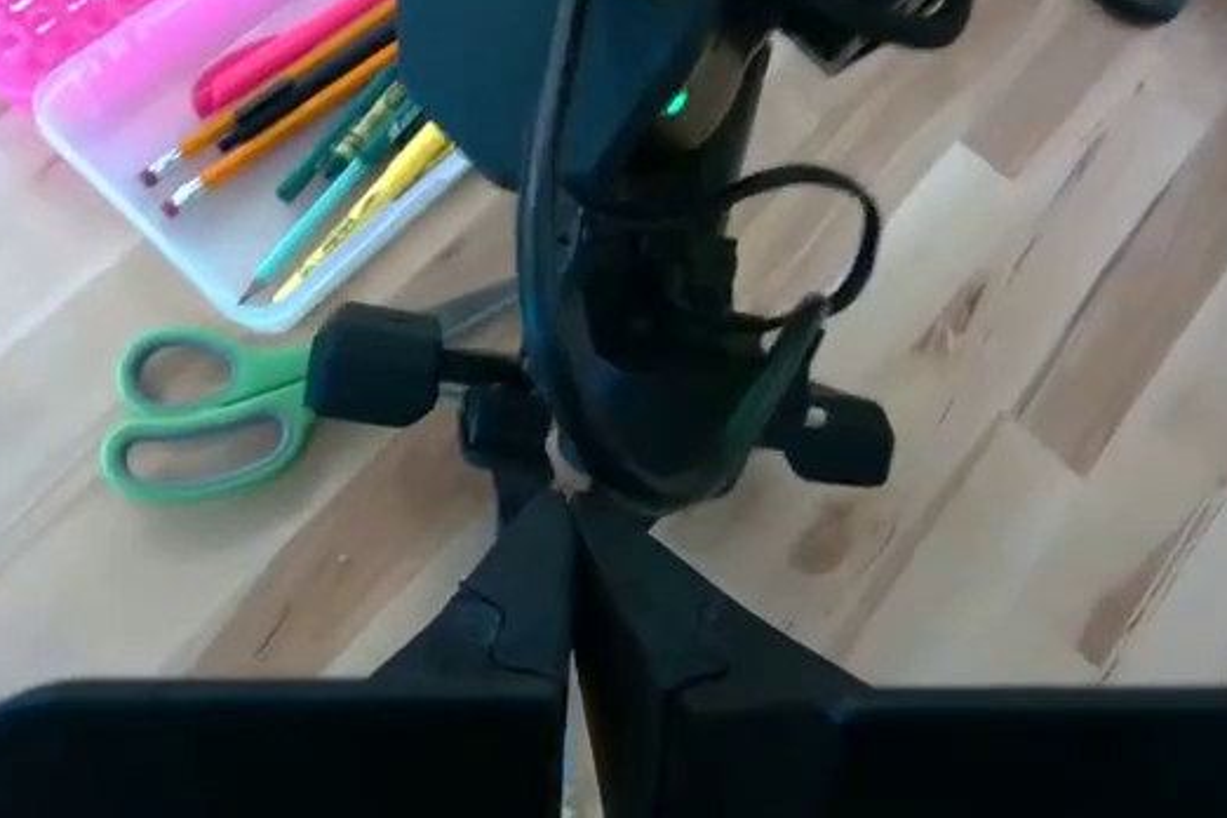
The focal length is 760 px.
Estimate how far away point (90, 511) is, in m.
0.281
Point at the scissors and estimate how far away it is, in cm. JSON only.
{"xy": [257, 396], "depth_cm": 28.9}
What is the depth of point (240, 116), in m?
0.315
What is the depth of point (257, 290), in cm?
30.7
